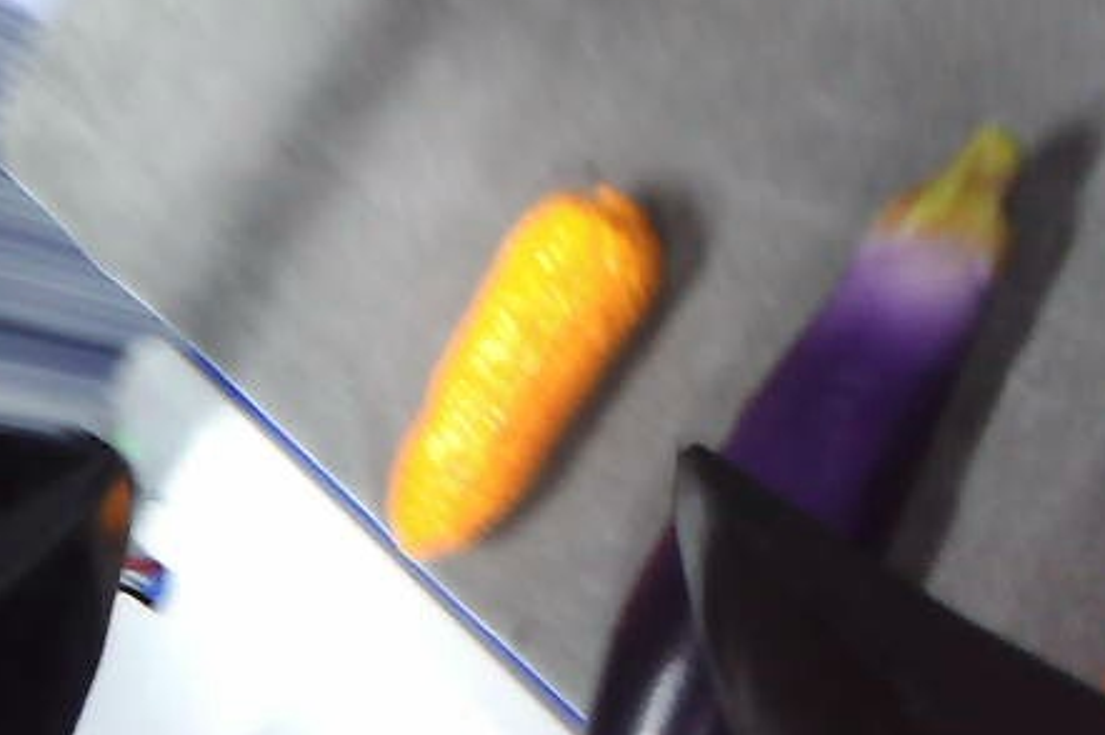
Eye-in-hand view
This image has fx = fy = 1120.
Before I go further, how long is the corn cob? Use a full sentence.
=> Physically, the corn cob is about 137 mm in length.
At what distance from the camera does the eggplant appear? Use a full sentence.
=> The distance between the camera and the eggplant comes out to 276 mm.
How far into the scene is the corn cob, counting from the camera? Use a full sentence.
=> The depth of the corn cob is 349 mm.
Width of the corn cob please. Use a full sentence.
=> Edge to edge, the corn cob spans 48 mm.
